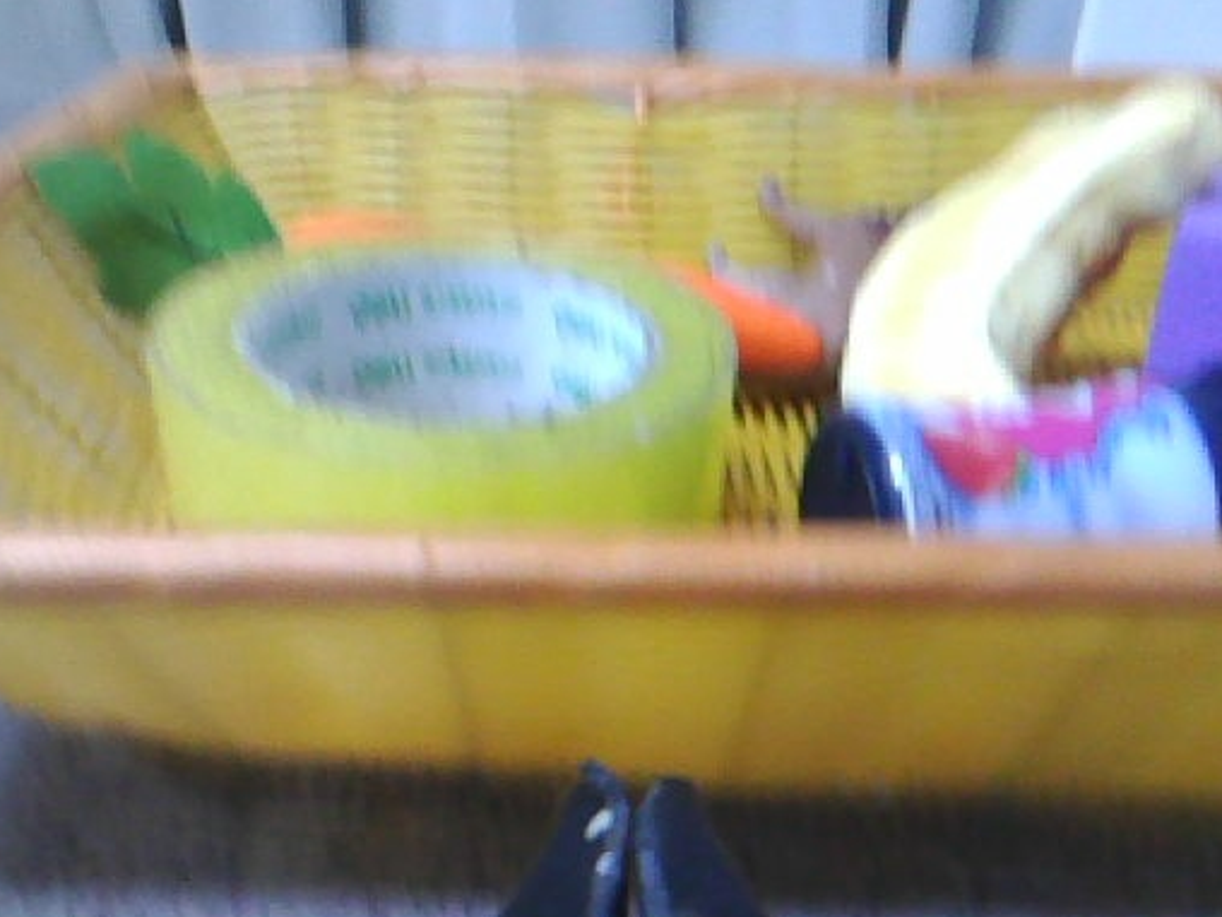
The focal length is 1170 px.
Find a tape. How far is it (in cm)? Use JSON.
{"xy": [357, 386], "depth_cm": 26.5}
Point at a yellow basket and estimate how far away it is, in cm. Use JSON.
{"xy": [763, 653], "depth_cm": 16.3}
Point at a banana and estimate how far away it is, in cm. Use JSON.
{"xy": [977, 277], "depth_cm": 29.5}
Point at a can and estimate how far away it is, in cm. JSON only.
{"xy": [1126, 453], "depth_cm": 21.5}
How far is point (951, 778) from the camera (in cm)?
20.1
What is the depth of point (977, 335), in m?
0.282
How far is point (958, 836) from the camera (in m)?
0.209
